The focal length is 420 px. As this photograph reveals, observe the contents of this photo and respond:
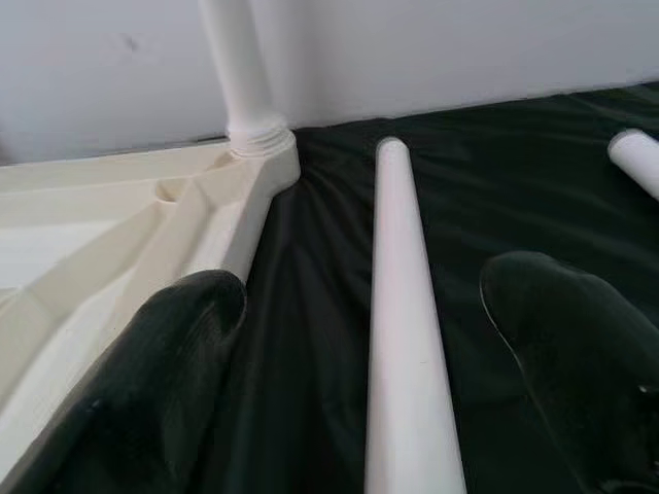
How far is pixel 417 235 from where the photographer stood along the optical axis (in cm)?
26.7

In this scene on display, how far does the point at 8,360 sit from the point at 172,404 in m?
0.249

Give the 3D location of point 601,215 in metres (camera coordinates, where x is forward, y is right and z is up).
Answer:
(0.289, 0.189, 0.019)

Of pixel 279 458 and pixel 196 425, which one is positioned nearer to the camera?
pixel 196 425

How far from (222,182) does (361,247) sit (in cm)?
12.2

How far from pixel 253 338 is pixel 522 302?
184 mm

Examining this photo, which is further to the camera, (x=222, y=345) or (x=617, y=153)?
(x=617, y=153)

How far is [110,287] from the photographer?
0.982 ft

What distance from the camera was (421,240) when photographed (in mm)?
266

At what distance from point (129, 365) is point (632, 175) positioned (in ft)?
1.209

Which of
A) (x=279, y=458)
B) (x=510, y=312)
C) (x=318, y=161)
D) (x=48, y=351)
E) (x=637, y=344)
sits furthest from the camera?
(x=318, y=161)

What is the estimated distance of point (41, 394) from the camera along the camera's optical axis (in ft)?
0.771

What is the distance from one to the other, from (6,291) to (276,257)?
0.202 meters

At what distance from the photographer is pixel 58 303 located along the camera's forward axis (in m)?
0.278

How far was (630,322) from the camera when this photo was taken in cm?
6.4

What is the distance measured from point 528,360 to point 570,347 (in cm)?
1.2

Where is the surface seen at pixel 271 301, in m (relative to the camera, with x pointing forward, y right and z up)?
(0.266, -0.037, -0.037)

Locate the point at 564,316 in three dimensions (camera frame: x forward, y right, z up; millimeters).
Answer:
(73, 41, -13)

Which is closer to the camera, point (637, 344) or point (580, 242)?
point (637, 344)

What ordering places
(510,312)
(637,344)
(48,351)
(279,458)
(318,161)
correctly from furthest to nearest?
(318,161) > (48,351) > (279,458) > (510,312) > (637,344)

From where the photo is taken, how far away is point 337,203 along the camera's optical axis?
342mm

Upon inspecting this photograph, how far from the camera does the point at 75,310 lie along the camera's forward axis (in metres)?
0.284

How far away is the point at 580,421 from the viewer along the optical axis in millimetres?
67
